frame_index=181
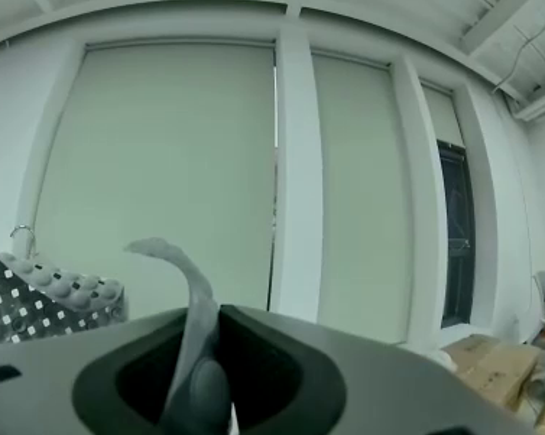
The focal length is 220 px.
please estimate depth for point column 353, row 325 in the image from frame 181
The camera is 132.1 centimeters from point column 353, row 325 in the image from frame 181.
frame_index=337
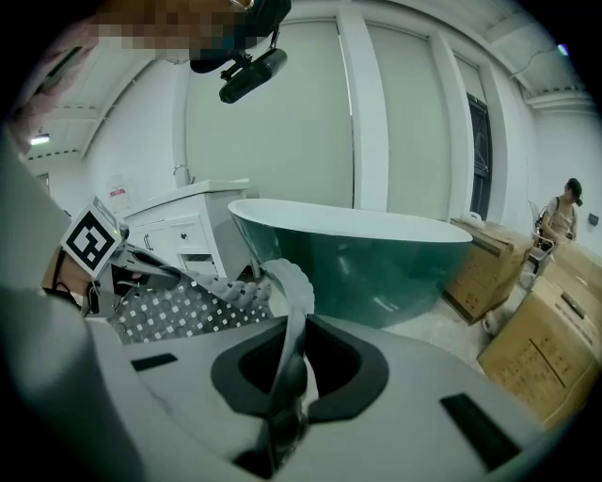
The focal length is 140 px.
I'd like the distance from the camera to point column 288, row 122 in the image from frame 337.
About 93.7 centimeters from the camera.
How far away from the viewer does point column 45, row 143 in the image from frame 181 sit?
It's about 90.0 centimeters away.
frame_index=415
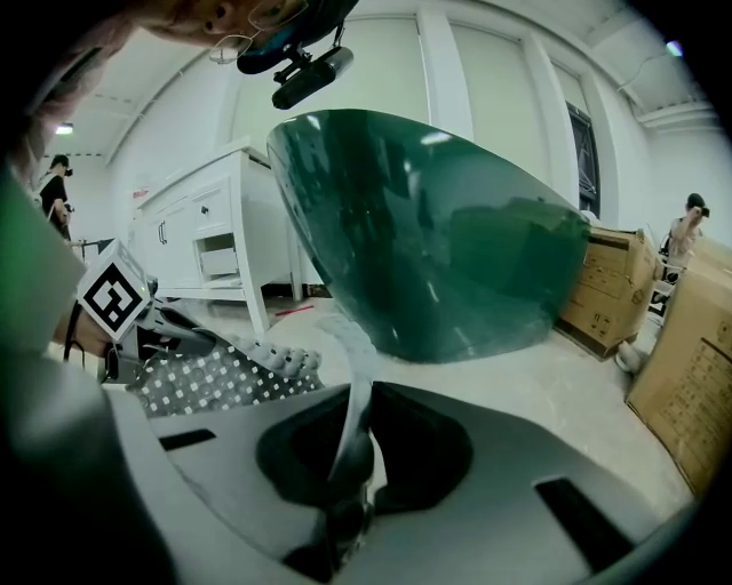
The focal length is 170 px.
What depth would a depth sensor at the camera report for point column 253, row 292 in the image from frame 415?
Point column 253, row 292 in the image from frame 415 sits about 64.1 centimeters away.
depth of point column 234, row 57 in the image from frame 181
Roughly 132.6 centimeters.
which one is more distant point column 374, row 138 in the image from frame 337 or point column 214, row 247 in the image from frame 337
Point column 374, row 138 in the image from frame 337, I'd say.
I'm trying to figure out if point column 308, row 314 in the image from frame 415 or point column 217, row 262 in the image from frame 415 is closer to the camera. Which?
Point column 217, row 262 in the image from frame 415, it seems.
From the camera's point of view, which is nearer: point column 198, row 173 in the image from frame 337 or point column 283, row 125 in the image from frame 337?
point column 283, row 125 in the image from frame 337
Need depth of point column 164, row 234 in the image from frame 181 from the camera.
111.6 centimeters, roughly.
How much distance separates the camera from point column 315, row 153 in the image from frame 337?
About 102.8 centimeters from the camera.
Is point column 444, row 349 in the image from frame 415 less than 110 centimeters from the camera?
Yes
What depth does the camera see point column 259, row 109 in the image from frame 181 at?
About 132.6 centimeters from the camera.
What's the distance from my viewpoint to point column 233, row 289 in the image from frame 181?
Close to 119.5 centimeters.
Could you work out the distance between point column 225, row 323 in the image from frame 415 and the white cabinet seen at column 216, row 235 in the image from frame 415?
Around 46.9 centimeters.
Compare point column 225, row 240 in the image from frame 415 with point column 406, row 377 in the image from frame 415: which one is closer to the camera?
It's point column 406, row 377 in the image from frame 415.
